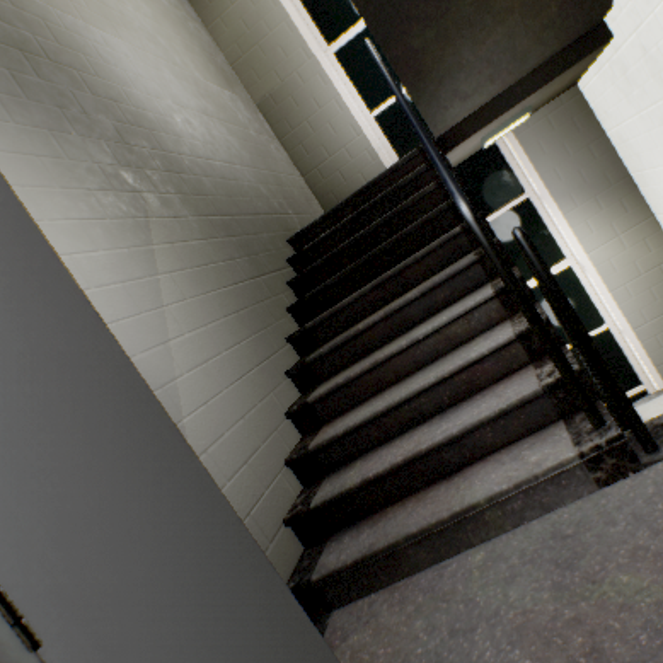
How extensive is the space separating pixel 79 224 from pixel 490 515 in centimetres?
214

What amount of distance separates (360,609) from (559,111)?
5.38 metres

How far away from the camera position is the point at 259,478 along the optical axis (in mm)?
2612

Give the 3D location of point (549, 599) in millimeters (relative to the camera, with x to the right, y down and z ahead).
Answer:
(647, 787, 1571)

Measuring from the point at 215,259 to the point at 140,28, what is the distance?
8.03 ft

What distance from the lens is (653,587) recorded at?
4.52 feet

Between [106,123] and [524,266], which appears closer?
[106,123]

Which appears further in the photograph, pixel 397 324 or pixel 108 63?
pixel 108 63

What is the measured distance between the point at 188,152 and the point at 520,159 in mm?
3614

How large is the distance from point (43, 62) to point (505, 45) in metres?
2.87

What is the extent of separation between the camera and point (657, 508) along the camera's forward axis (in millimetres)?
1627

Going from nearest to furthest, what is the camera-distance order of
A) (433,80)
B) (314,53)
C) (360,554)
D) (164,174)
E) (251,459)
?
(360,554) → (251,459) → (164,174) → (433,80) → (314,53)

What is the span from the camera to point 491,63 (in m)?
3.80

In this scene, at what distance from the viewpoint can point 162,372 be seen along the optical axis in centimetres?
244

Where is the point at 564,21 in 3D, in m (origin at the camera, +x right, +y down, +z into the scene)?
(1.63, -2.16, 3.70)

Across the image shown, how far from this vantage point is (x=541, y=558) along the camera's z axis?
5.77 feet

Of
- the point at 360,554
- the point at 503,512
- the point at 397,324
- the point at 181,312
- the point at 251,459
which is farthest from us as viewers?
the point at 397,324

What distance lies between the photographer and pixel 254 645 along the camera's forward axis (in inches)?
34.5

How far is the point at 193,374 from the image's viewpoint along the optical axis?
262 cm

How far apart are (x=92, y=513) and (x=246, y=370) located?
2.26 metres

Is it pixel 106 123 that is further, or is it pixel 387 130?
pixel 387 130

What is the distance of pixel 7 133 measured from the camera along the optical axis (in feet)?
7.99

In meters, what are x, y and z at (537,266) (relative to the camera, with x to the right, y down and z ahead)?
(0.72, -0.23, 1.86)
